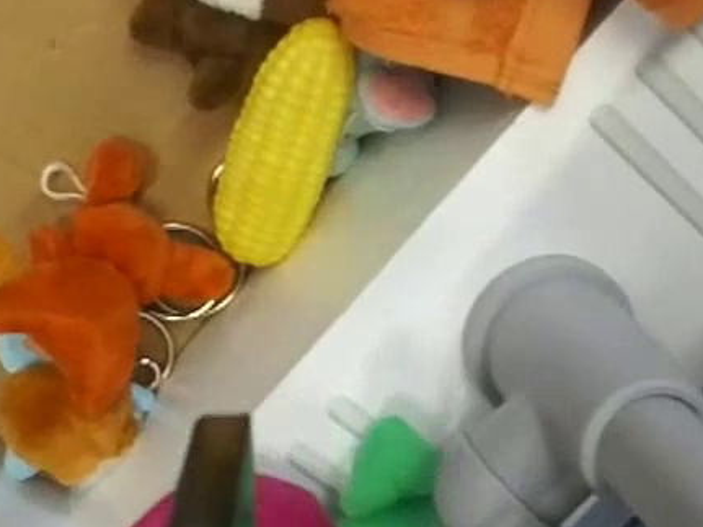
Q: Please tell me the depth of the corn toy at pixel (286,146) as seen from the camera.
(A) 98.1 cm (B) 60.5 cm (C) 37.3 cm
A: (C) 37.3 cm
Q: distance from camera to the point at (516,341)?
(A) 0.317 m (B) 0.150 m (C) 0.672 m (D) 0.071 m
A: (A) 0.317 m
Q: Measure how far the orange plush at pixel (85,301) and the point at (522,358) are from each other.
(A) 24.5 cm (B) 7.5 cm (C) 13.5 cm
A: (C) 13.5 cm
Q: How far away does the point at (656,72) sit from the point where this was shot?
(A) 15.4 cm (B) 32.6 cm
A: (B) 32.6 cm
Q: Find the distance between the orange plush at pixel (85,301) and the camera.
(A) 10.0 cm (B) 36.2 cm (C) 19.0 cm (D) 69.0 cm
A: (B) 36.2 cm
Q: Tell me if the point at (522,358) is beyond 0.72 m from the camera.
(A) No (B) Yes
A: (A) No
